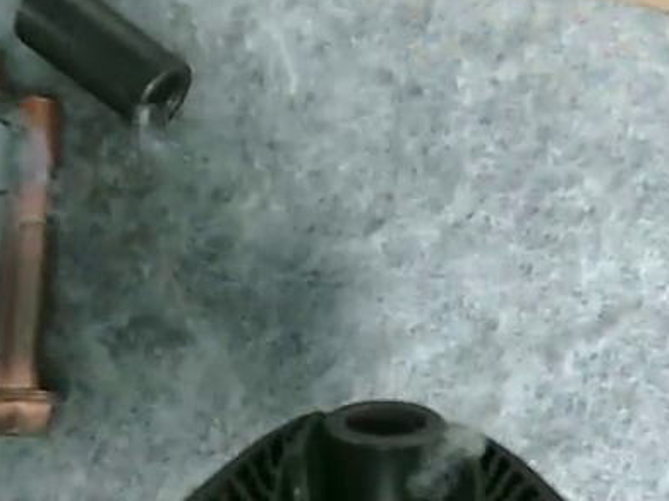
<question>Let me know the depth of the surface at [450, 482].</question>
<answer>Looking through the camera, the surface at [450, 482] is about 10.6 centimetres away.</answer>
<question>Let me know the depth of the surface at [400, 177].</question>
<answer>Looking through the camera, the surface at [400, 177] is about 18.1 centimetres away.</answer>
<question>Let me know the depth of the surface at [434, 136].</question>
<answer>Looking through the camera, the surface at [434, 136] is about 18.2 centimetres away.</answer>
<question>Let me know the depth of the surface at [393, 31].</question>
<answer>Looking through the camera, the surface at [393, 31] is about 18.7 centimetres away.</answer>
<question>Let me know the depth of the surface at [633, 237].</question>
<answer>Looking through the camera, the surface at [633, 237] is about 17.6 centimetres away.</answer>
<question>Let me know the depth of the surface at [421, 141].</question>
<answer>Looking through the camera, the surface at [421, 141] is about 18.2 centimetres away.</answer>
